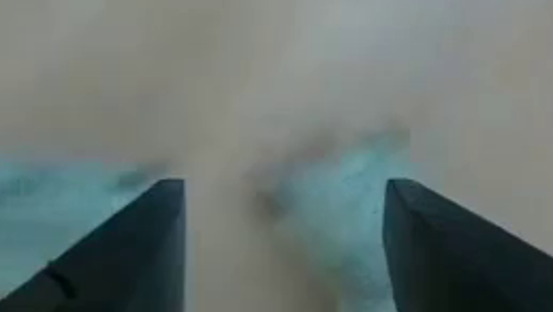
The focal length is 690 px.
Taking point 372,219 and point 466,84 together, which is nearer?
point 372,219

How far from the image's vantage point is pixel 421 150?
15.7cm

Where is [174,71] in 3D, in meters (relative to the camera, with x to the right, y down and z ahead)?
(-0.022, -0.018, 0.150)

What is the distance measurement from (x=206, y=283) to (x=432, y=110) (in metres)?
0.066

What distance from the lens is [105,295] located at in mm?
69

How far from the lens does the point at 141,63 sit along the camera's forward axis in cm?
14.9

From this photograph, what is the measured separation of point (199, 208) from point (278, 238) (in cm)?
1.7

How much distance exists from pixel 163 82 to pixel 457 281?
0.085 meters

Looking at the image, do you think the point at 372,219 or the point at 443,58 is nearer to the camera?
the point at 372,219

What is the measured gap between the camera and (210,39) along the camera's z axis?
0.507ft

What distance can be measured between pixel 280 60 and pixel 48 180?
5.8 centimetres

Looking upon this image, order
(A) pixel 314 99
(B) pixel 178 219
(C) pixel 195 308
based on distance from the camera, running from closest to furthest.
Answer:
(B) pixel 178 219 → (C) pixel 195 308 → (A) pixel 314 99

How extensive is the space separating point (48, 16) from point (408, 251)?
0.310 ft

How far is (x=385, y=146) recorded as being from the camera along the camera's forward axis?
155 millimetres

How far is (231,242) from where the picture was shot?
140mm

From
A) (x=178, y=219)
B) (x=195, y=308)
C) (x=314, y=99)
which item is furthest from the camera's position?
(x=314, y=99)

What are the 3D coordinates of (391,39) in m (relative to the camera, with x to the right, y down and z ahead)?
(0.027, -0.028, 0.166)

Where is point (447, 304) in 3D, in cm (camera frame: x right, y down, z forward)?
(2.0, 1.8, 8.6)

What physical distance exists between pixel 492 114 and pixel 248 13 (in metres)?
0.061

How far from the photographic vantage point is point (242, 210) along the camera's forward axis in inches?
5.62

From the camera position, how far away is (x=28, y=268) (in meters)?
0.124

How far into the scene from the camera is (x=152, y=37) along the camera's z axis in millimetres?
151

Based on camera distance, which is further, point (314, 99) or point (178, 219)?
point (314, 99)
